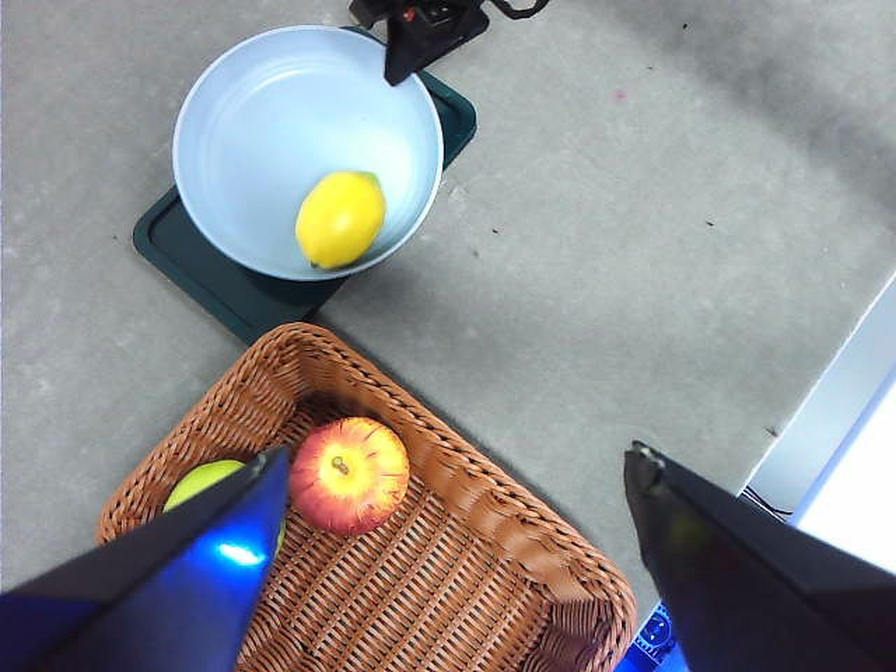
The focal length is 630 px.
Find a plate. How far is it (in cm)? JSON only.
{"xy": [266, 125], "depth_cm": 51.4}
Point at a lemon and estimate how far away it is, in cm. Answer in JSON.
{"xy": [340, 219], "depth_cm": 45.4}
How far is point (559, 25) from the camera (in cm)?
56.1
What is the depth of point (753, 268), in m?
0.48
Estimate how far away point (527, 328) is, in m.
0.48
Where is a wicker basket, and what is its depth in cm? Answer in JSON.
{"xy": [420, 588], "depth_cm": 42.6}
